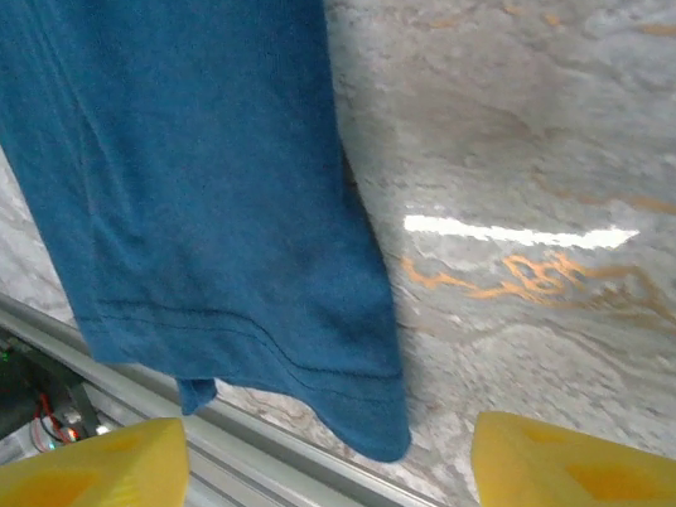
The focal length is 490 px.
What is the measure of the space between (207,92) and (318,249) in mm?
50

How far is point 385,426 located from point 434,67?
0.091 metres

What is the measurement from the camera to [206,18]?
0.117m

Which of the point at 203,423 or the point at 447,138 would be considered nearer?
the point at 447,138

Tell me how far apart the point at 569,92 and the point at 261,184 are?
2.96 inches

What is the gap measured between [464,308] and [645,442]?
45 mm

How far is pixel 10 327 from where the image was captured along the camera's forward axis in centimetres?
43.3

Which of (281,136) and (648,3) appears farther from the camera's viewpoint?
(281,136)

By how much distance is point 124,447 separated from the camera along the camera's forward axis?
7.7cm

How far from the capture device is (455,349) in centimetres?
12.3

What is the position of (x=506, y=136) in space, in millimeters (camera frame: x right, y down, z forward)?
(31, -22, 92)

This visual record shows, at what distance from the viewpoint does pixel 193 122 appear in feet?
0.442

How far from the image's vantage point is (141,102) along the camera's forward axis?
0.143 m

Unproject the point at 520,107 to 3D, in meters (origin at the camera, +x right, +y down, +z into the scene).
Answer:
(0.032, -0.026, 0.088)

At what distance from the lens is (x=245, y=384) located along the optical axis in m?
0.186

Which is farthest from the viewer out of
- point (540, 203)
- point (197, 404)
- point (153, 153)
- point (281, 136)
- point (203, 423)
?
point (203, 423)

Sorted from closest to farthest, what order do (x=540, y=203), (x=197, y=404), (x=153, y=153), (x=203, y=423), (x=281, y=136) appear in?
1. (x=540, y=203)
2. (x=281, y=136)
3. (x=153, y=153)
4. (x=197, y=404)
5. (x=203, y=423)

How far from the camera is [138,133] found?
15.1cm

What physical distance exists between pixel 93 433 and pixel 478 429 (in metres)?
0.369

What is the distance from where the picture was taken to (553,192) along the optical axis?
0.299ft

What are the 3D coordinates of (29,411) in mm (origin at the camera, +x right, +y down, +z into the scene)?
(-254, 130, 395)

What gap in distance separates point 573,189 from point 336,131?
49mm
